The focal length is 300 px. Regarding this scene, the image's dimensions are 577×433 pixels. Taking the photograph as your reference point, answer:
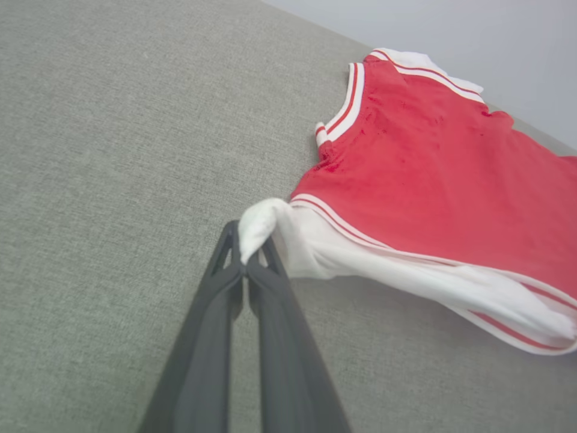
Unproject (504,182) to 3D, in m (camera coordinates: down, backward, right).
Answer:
(-0.033, -0.299, 0.207)

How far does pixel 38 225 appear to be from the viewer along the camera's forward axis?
0.145 m

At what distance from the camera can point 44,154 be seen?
6.40 inches

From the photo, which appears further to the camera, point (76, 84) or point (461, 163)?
point (461, 163)

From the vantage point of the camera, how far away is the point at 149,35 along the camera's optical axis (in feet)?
0.821

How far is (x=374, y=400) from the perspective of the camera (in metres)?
0.167

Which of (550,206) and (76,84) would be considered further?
(550,206)

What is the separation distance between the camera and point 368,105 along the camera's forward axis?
0.293m

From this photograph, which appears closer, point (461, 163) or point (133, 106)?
point (133, 106)

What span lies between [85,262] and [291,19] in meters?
0.379

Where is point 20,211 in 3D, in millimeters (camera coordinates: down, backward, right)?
(-3, -145, -146)

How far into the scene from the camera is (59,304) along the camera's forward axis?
0.132 m

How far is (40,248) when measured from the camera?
0.141 m

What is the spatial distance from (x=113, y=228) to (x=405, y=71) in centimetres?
35.1

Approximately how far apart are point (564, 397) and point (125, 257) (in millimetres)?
306

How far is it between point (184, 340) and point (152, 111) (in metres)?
0.190

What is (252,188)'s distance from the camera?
0.197 m
